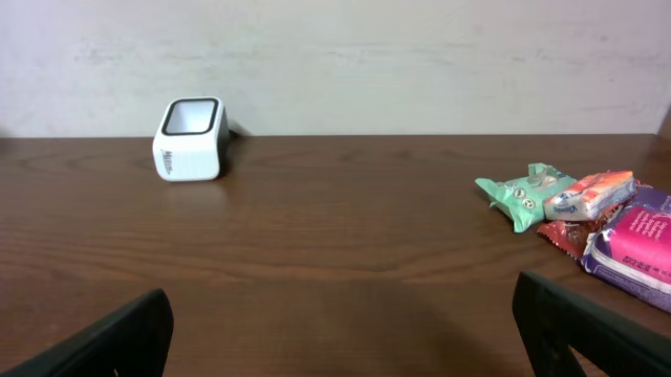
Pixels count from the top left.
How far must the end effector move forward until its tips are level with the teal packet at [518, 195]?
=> 27.3 centimeters
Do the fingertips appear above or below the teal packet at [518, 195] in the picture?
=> below
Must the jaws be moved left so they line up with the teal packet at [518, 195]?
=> no
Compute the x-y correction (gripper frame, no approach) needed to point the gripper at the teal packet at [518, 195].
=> right: 20.8 centimeters and down: 9.6 centimeters
